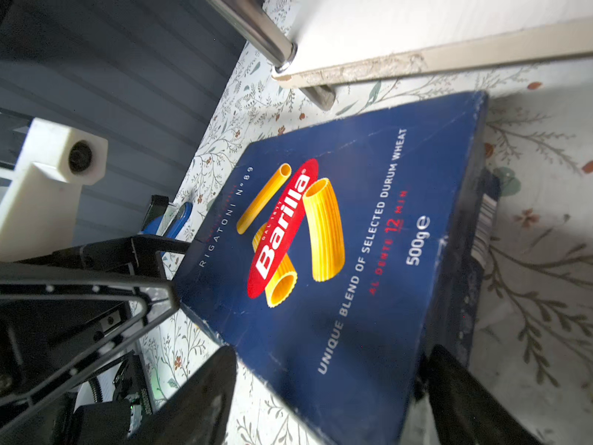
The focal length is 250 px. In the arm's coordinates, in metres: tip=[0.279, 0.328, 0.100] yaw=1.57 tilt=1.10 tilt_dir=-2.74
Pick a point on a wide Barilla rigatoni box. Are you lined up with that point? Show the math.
Wide Barilla rigatoni box: pixel (330, 274)
Where the gripper would land, going straight down: (328, 359)
Offset right in the image ≈ 0.001 m
Offset up in the image ≈ 0.031 m
Image right, in the arm's axes = (cos(yaw), sin(yaw)) = (cos(1.57), sin(1.57)) = (0.001, 1.000)
Image up, in the arm's axes = (-sin(yaw), cos(yaw)) = (-1.000, 0.001)
Move = offset right × image right + offset up × image up = 0.001 × (0.001, 1.000) + 0.031 × (-1.000, 0.001) = (-0.031, 0.001) m
Goal = tip + move = (0.279, 0.328) + (-0.031, 0.001) = (0.248, 0.329) m
Distance to move = √((-0.031)² + 0.001²) = 0.031 m
Lined up (within 0.02 m)? 0.031 ≥ 0.02, so no
